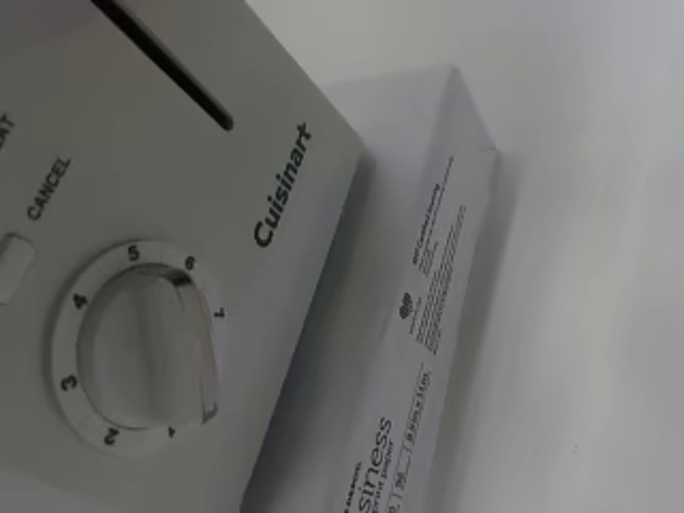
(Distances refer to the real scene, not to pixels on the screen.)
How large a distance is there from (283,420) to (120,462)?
5.8 centimetres

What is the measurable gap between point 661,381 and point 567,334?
0.109ft

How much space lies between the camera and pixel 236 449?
0.181 m

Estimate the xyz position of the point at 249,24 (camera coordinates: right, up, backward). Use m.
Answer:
(-0.028, 0.067, -0.189)

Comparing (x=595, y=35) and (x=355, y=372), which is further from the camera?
(x=595, y=35)

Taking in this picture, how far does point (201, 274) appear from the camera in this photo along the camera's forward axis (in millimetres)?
171

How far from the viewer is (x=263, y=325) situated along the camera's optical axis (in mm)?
191

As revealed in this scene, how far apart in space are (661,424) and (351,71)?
0.806ft

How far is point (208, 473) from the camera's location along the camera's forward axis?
6.82 inches

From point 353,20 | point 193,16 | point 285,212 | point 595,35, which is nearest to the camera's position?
point 193,16

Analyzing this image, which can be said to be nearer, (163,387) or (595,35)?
(163,387)

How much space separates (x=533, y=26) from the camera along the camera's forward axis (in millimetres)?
311

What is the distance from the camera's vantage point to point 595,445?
0.670 ft

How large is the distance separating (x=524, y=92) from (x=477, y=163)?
5.8 cm

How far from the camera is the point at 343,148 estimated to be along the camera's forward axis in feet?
0.735

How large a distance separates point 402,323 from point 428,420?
0.121 feet

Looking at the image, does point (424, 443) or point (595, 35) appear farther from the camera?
point (595, 35)

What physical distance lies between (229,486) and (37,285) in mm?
78

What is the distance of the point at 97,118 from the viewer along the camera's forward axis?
149 mm

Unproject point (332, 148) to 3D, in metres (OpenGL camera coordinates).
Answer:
(-0.004, 0.037, -0.219)

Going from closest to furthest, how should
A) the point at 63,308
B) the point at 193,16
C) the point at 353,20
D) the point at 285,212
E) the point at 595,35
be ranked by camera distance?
1. the point at 63,308
2. the point at 193,16
3. the point at 285,212
4. the point at 595,35
5. the point at 353,20

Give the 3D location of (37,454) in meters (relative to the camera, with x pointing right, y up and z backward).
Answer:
(-0.064, -0.041, -0.137)

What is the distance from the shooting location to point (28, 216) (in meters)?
0.137
